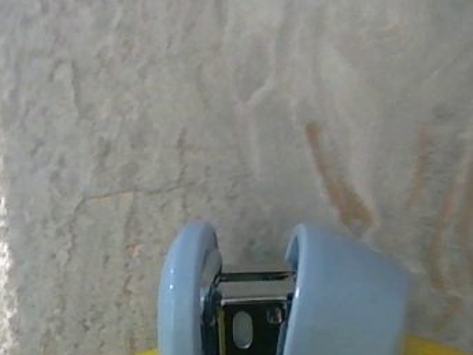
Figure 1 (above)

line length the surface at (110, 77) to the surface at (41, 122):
0.6 inches
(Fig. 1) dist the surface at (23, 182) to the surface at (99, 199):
0.6 inches
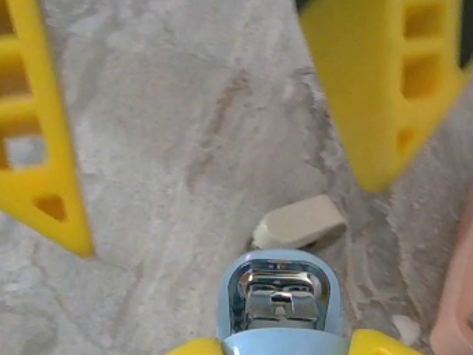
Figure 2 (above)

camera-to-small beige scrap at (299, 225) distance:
12.3 inches
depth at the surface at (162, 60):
16.5 inches
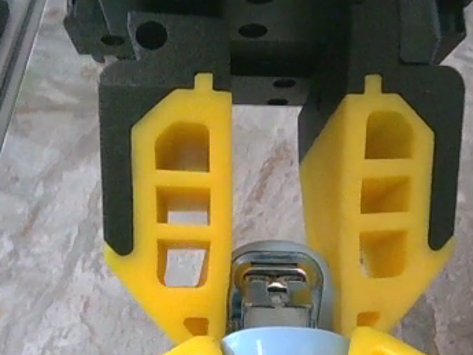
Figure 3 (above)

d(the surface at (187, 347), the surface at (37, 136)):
14.5 inches
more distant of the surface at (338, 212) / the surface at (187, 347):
the surface at (338, 212)
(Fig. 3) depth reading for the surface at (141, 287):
4.3 inches
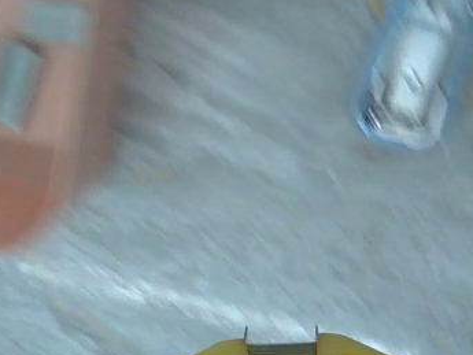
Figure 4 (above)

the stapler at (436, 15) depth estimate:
5.6 inches
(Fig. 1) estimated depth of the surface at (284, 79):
4.1 inches
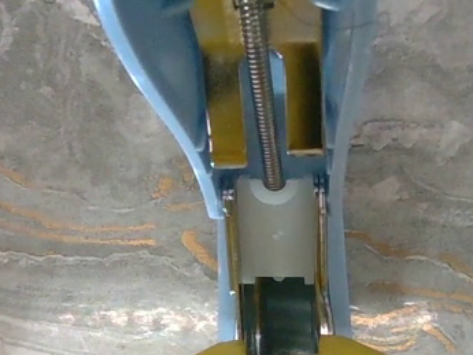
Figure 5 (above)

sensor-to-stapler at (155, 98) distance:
2.5 inches
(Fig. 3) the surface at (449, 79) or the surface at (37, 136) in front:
the surface at (449, 79)
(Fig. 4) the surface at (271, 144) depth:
6.7 inches
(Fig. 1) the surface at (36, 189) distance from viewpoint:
4.2 inches
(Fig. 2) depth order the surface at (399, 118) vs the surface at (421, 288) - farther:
the surface at (421, 288)
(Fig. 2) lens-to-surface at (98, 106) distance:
15.1 inches
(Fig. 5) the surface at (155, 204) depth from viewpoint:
4.3 inches
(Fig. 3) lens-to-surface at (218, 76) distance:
4.2 inches
